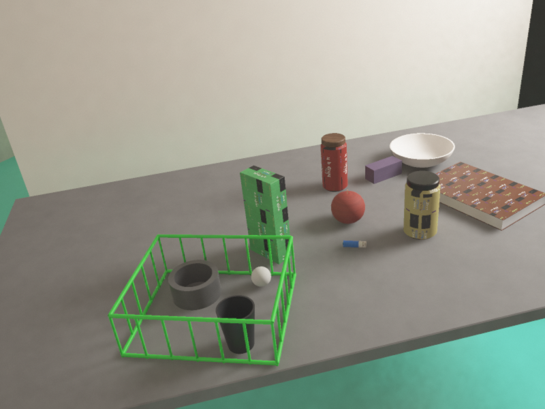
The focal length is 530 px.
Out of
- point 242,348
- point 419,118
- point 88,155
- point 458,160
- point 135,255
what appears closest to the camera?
point 242,348

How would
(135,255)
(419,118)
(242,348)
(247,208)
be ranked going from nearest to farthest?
(242,348) → (247,208) → (135,255) → (419,118)

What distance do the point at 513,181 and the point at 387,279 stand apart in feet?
1.542

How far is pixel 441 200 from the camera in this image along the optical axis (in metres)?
1.277

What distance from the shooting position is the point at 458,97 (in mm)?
1858

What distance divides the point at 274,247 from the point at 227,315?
227 mm

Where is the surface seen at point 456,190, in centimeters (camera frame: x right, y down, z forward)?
(44.1, -3.3, 127.0)

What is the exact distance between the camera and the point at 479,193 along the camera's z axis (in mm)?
1249

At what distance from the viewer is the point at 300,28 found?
162.2cm

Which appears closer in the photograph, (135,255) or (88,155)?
(135,255)

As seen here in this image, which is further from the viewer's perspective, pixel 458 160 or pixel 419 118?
pixel 419 118

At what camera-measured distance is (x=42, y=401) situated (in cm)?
86.4

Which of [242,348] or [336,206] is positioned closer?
[242,348]

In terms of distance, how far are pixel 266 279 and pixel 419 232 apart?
353 mm

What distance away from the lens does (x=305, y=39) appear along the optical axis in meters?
1.642

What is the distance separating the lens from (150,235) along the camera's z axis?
1.276 metres

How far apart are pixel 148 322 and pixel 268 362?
263 millimetres

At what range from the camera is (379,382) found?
1919mm

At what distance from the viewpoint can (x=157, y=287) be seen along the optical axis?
3.562 feet

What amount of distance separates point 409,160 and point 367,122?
454 mm

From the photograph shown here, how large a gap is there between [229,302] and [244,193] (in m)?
0.268

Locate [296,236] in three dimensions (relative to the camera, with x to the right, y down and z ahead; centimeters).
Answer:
(5.5, 7.4, 121.2)

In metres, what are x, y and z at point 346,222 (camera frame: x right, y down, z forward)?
(0.170, 0.041, 1.216)
